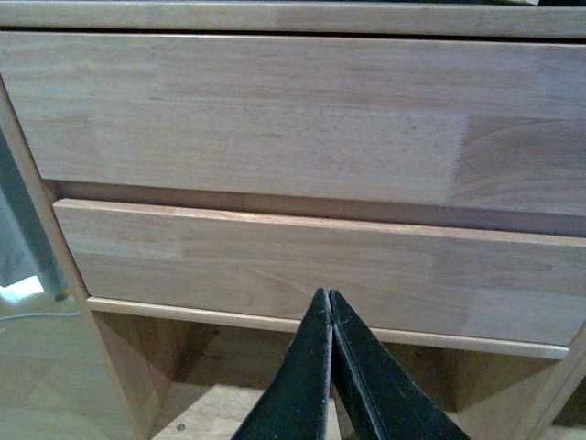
(1) How far from the wooden floor at <55, 376> is the drawer fronts at <302, 266>? Give it in millimetres.
Solution: 787 millimeters.
(2) The drawer fronts at <302, 266> — depth? Give it in millimetres.
Solution: 371 millimeters.
(3) depth of the wooden floor at <55, 376>
Give it in millimetres.
Solution: 835 millimeters.
